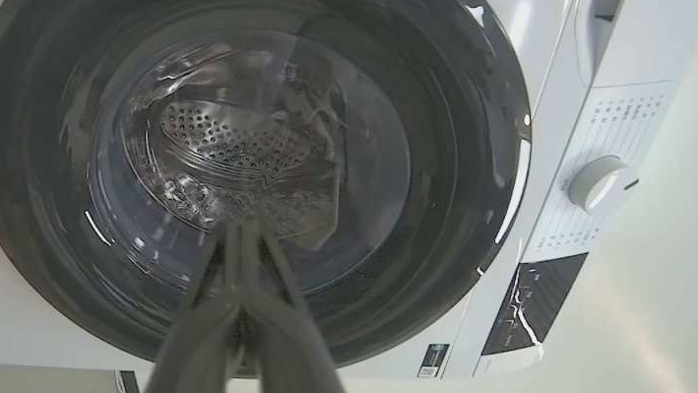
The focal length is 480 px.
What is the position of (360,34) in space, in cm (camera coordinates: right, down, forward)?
(0.9, -12.2, 36.4)

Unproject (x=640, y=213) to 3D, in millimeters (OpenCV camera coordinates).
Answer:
(317, 17, 602)

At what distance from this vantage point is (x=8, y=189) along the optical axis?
0.384 metres

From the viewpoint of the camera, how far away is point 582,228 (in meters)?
0.549

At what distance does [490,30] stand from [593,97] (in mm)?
137

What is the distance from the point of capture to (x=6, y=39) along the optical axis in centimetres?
30.9

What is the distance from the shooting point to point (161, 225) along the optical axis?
0.496 metres

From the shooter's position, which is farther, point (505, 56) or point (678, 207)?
point (678, 207)

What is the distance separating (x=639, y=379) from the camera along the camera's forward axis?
0.835m

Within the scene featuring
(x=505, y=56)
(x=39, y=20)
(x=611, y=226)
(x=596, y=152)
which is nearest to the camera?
(x=39, y=20)

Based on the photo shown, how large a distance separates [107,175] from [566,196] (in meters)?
0.448

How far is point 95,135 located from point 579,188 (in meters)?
0.456

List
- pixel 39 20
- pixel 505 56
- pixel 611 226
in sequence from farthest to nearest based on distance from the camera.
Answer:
pixel 611 226
pixel 505 56
pixel 39 20

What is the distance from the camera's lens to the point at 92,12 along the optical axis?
0.310 metres

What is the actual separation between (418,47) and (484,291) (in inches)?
12.89

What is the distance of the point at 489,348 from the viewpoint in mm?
657

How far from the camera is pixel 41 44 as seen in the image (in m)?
0.316

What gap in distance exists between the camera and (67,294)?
0.464 m

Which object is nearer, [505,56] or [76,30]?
[76,30]

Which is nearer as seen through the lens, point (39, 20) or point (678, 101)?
point (39, 20)

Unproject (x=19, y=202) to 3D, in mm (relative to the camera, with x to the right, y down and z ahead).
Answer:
(-303, 8, 395)

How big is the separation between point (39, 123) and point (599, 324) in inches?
28.77

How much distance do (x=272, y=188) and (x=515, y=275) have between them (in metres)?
0.284
